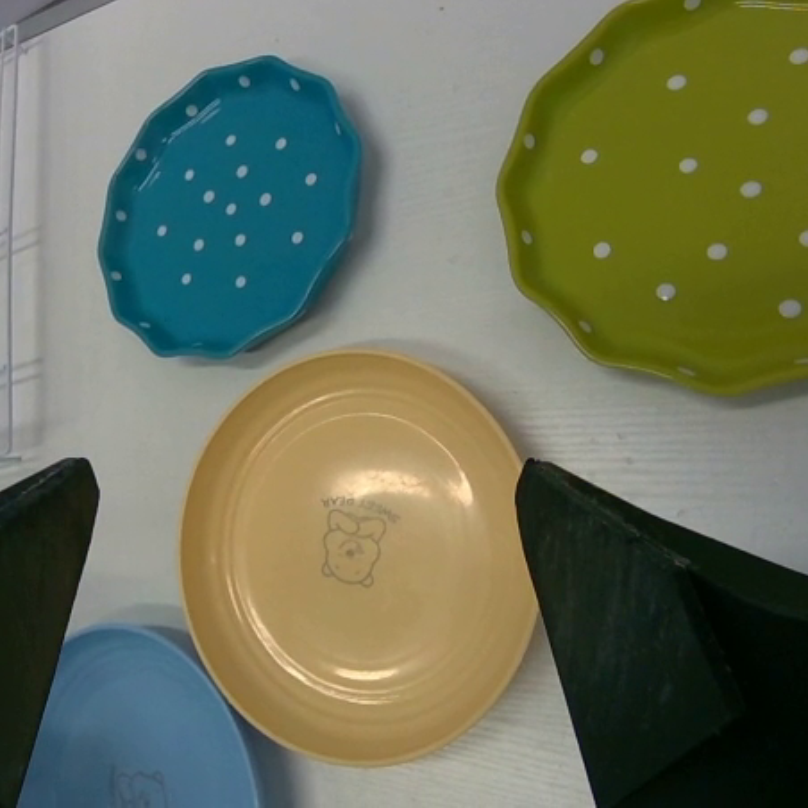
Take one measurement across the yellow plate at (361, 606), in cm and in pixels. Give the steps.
Actual size ≈ 19.8 cm
Opposite edges: (331, 355), (378, 763)
Size in the image = sqrt((378 - 331)^2 + (763 - 355)^2) = 411 px
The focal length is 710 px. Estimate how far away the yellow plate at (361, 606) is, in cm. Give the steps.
Distance from the camera = focal length * actual size / size in the image = 710 * 19.8 / 411 = 34.2 cm
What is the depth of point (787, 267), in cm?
28.7
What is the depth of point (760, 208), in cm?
29.6
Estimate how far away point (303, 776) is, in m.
0.358
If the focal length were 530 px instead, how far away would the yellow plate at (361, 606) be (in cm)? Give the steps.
Distance from the camera = focal length * actual size / size in the image = 530 * 19.8 / 411 = 25.5 cm
